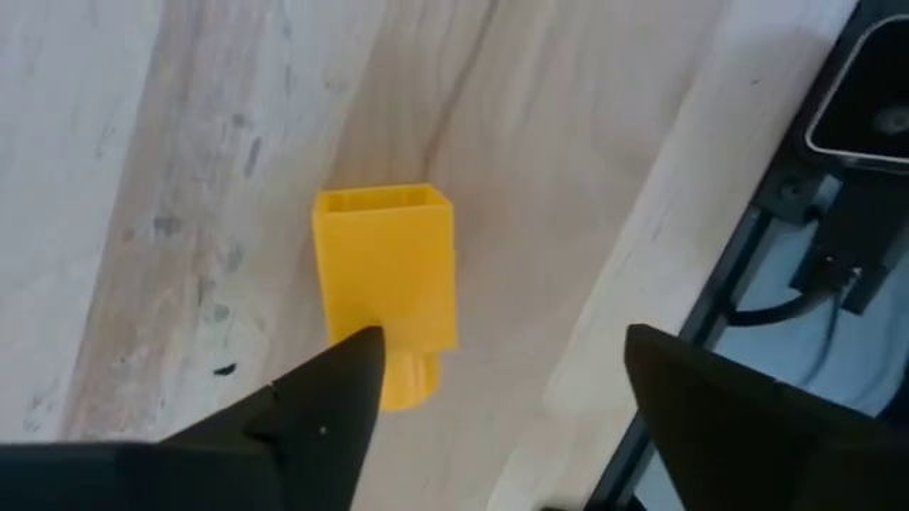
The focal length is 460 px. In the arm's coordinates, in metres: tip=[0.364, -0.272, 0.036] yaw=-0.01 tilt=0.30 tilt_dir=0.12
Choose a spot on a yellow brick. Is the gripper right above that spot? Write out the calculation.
Yellow brick: pixel (387, 291)
Where the gripper would land: (456, 285)
Error right in the image ≈ -0.025 m
Error up in the image ≈ 0.013 m
Image right, in the arm's axes = (cos(yaw), sin(yaw)) = (cos(-0.01), sin(-0.01)) = (1.000, -0.010)
Image up, in the arm's axes = (-sin(yaw), cos(yaw)) = (0.010, 1.000)
Move = error right × image right + error up × image up = -0.025 × (1.000, -0.010) + 0.013 × (0.010, 1.000) = (-0.025, 0.013) m
Target = tip + move = (0.364, -0.272) + (-0.025, 0.013) = (0.339, -0.259) m
Length of the move = √((-0.025)² + 0.013²) = 0.028 m
Lined up (within 0.02 m)? 0.028 ≥ 0.02, so no
